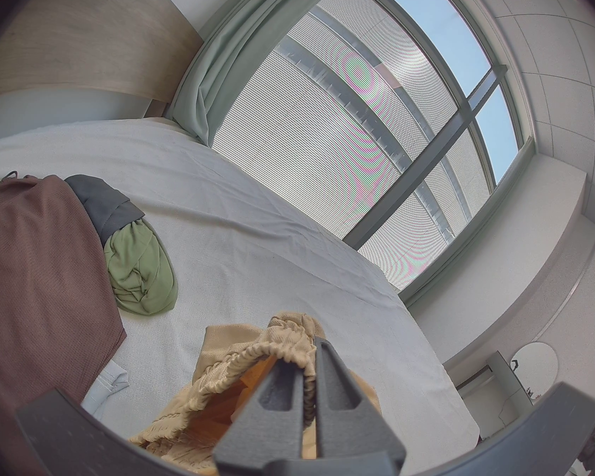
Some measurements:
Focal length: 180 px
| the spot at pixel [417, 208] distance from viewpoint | 54.5 in |
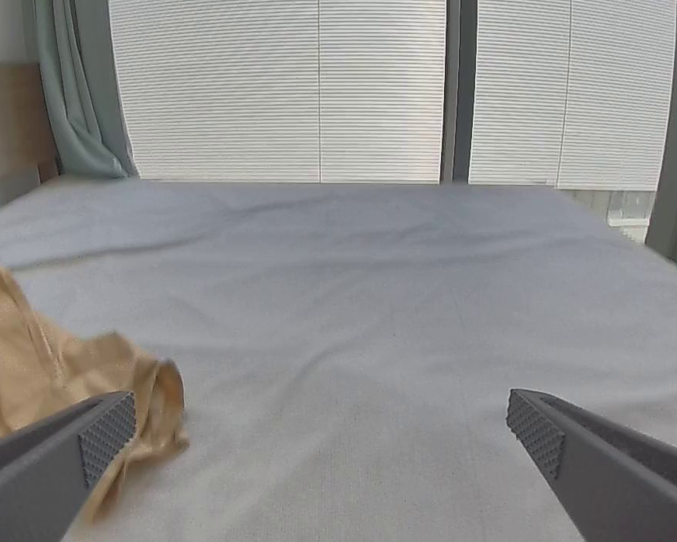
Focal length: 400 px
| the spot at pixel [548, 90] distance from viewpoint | 51.4 in |
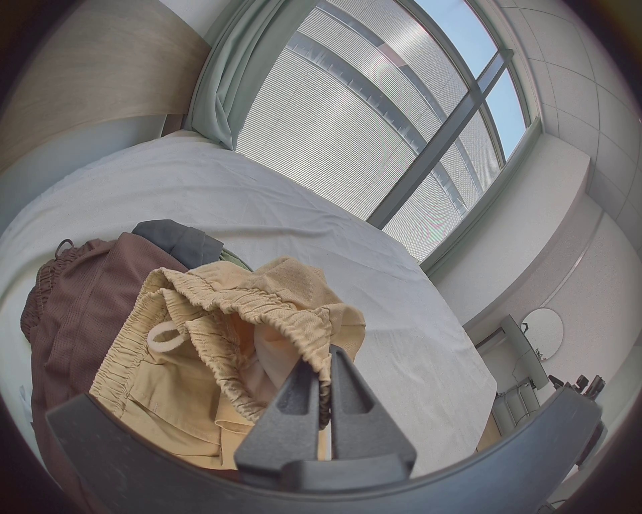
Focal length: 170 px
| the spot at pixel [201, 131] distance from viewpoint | 26.1 in |
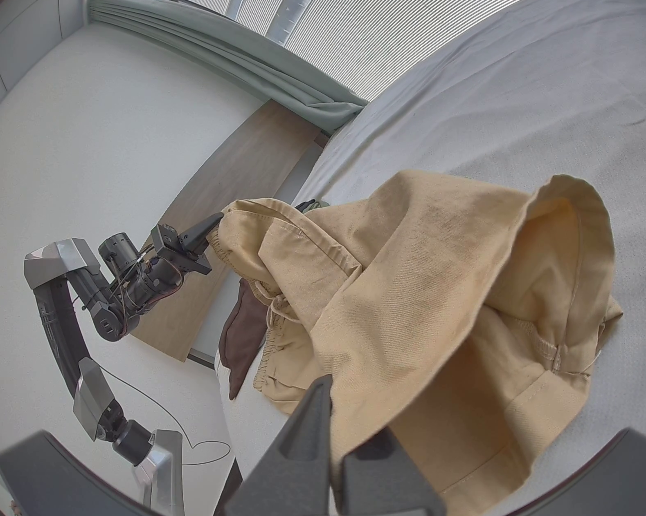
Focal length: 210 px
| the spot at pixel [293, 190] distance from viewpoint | 44.9 in |
